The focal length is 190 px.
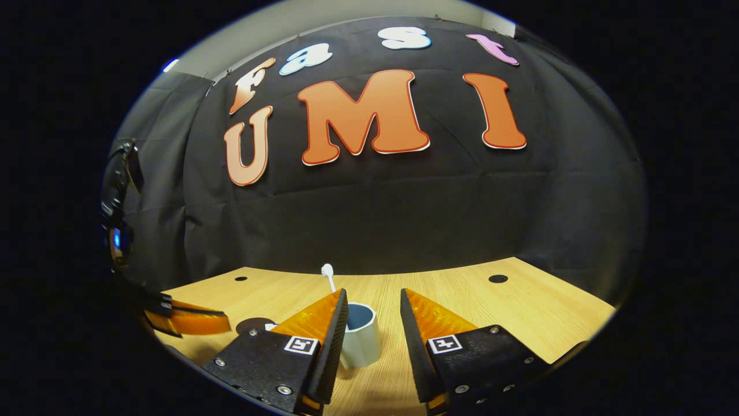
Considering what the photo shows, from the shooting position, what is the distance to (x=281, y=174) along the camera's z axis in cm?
53.5

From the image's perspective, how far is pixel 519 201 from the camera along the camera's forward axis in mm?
404

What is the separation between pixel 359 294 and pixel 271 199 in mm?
447

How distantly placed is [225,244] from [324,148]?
0.659 meters

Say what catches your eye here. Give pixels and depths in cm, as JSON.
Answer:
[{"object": "cup", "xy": [361, 342], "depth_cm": 17.4}, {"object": "coaster", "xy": [254, 325], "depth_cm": 25.1}, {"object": "toothbrush", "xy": [328, 273], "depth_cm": 23.1}]

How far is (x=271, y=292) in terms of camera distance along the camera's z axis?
1.395ft

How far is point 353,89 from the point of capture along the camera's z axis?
1.412ft

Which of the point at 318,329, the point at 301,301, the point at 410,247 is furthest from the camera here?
the point at 410,247

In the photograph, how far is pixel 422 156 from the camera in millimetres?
442

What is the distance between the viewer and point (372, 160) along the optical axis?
18.51 inches

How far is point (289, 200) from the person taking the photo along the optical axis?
1.800 feet

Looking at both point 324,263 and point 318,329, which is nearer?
point 318,329

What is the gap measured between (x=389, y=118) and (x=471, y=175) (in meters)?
0.278

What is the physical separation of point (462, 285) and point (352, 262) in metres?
0.329

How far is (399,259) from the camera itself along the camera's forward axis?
51.8 centimetres

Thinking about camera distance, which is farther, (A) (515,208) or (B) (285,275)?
(B) (285,275)

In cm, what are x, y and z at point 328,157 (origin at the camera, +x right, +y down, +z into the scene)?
(-12.2, -17.9, 48.8)

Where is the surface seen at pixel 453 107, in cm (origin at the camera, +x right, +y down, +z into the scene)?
(22.4, -32.9, 39.0)
